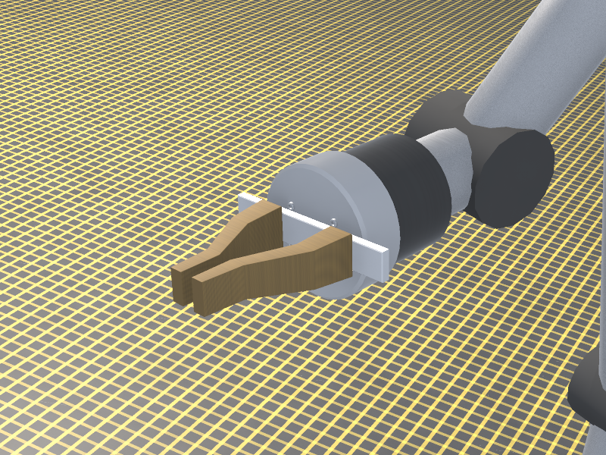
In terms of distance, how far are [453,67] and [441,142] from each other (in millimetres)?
1337

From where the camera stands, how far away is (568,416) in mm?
1136

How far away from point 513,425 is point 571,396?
176mm

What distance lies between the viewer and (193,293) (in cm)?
62.5

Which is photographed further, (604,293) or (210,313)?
(604,293)

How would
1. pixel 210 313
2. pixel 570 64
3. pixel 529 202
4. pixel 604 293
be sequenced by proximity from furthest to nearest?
1. pixel 604 293
2. pixel 529 202
3. pixel 570 64
4. pixel 210 313

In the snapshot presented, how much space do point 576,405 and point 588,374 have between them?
0.096 ft

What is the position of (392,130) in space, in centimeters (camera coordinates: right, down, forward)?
(13.0, -14.1, 175.2)

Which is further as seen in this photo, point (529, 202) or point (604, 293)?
point (604, 293)

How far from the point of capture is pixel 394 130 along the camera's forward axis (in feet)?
5.752

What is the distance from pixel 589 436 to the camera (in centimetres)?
95.2

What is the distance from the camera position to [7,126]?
1605 millimetres

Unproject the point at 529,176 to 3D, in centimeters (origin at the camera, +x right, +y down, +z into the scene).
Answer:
(14.5, -3.3, 76.6)

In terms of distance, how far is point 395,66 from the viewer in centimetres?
202.2

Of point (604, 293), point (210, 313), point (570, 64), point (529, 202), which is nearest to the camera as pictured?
point (210, 313)

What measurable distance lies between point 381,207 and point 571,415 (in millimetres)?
548

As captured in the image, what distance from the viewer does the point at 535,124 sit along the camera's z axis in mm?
748

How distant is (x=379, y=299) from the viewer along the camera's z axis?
1.296 m

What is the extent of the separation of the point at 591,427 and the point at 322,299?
15.77 inches

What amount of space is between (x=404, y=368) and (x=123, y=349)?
27.5cm

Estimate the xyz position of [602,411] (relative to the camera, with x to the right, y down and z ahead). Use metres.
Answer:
(0.229, 0.141, 0.918)

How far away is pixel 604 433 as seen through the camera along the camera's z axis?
931 mm
